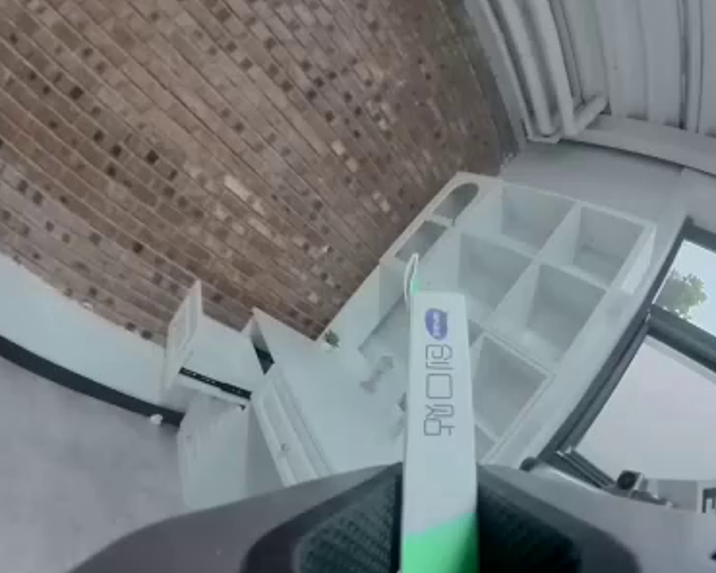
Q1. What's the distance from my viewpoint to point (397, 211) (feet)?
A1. 5.1 feet.

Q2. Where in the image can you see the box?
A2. (438, 413)

